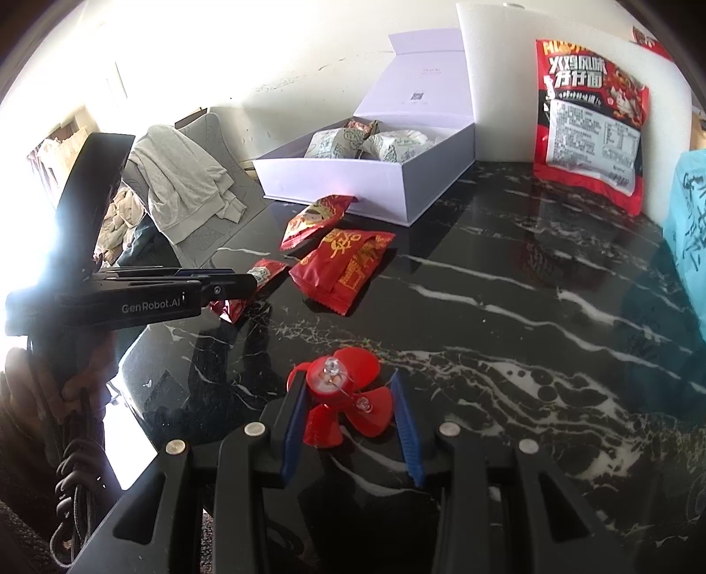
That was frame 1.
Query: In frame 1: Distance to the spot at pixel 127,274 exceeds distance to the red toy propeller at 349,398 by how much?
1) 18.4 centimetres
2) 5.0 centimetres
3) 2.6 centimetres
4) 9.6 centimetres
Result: 3) 2.6 centimetres
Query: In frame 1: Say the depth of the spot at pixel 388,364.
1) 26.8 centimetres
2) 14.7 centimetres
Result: 2) 14.7 centimetres
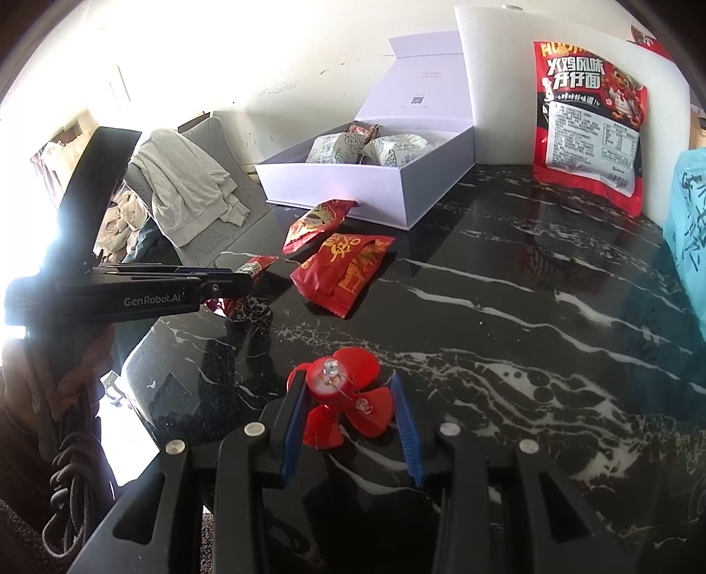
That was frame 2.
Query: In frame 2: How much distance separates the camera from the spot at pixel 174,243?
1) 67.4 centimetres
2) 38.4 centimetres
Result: 1) 67.4 centimetres
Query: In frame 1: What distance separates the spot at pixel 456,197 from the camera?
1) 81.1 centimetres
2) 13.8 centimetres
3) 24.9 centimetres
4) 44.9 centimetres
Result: 3) 24.9 centimetres
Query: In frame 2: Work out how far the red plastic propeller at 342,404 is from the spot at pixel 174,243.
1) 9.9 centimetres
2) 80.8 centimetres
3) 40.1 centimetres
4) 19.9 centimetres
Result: 2) 80.8 centimetres
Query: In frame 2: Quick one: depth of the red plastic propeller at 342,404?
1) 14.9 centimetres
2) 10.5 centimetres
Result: 2) 10.5 centimetres
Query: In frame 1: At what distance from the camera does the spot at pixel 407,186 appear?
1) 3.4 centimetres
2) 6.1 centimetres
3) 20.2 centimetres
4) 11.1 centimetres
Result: 3) 20.2 centimetres
